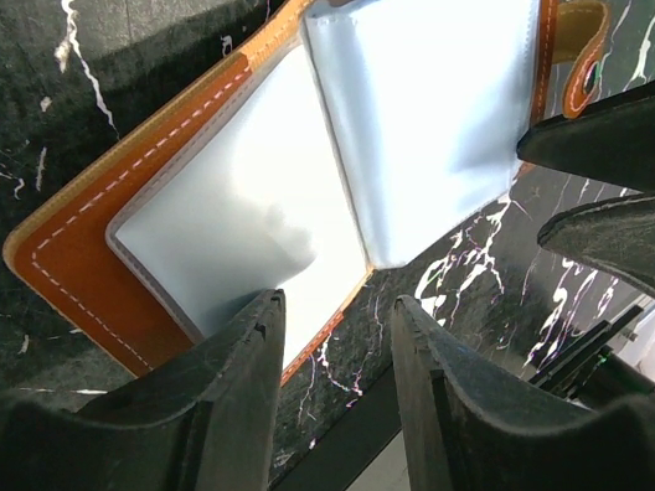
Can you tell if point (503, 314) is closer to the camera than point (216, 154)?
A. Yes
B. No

B

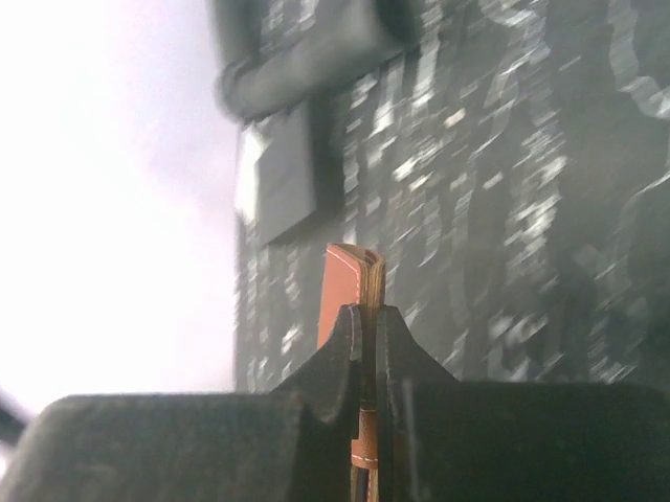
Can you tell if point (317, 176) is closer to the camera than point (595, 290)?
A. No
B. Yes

A

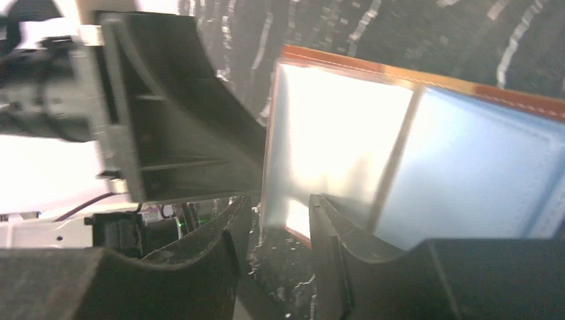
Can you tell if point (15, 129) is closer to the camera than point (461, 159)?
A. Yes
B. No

B

